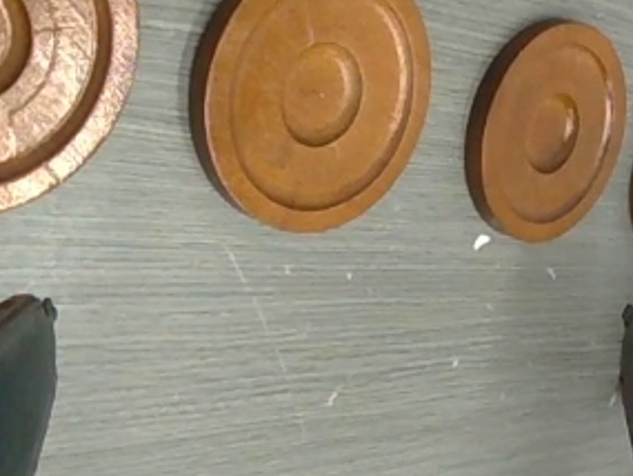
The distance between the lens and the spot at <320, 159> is 37.8 cm.
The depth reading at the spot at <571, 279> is 52.5 cm.
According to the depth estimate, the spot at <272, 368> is 40.6 cm from the camera.
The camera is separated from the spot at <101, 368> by 35.4 cm.
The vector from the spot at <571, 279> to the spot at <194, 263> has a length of 24.5 cm.
